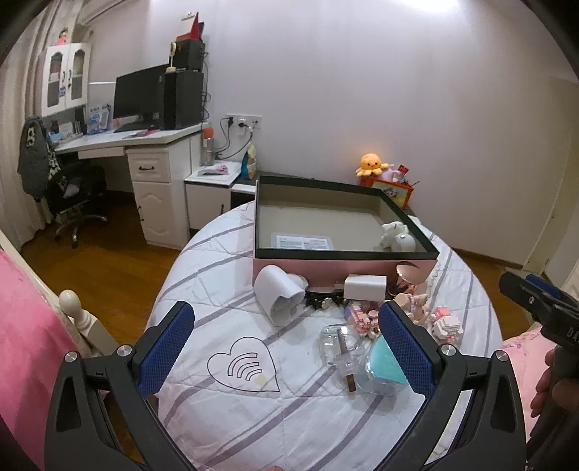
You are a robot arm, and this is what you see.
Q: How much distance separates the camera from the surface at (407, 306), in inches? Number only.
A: 8.3
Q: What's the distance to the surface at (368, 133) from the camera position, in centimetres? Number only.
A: 126.7
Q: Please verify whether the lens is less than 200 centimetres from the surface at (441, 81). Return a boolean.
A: True
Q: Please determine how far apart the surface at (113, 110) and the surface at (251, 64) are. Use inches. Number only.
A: 43.4
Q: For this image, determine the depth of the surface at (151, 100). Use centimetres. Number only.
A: 108.9
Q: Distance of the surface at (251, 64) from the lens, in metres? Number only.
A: 1.083
